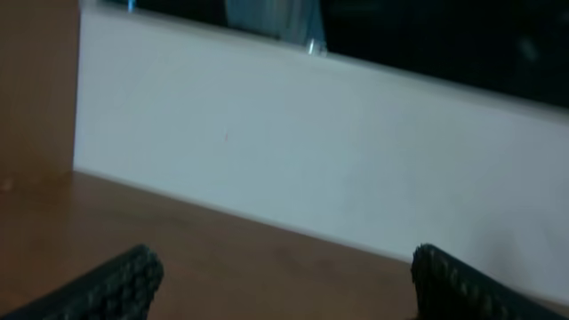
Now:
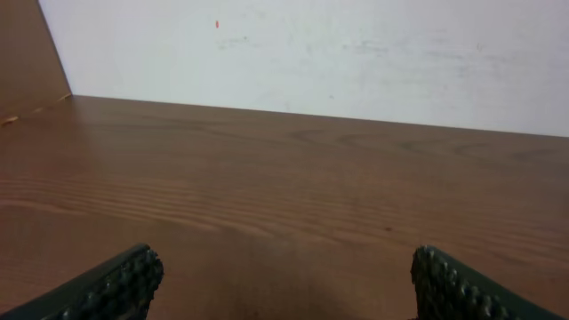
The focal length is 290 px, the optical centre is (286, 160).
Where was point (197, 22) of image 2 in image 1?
[211, 135]
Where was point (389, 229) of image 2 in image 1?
out of view
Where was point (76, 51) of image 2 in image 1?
[94, 135]
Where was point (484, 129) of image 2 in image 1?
hidden
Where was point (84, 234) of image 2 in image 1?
out of view
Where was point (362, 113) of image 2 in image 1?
[342, 241]
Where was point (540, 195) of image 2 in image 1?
out of view
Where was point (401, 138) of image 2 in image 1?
[377, 274]
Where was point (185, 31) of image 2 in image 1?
[198, 140]
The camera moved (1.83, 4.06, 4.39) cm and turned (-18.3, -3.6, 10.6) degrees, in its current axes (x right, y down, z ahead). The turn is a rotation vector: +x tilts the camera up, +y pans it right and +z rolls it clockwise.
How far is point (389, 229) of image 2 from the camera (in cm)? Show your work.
In image 1: out of view, so can't triangulate
Estimated depth ≈ 33.2 cm
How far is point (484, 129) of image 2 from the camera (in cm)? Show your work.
In image 1: hidden, so can't triangulate
Estimated depth ≈ 59.7 cm
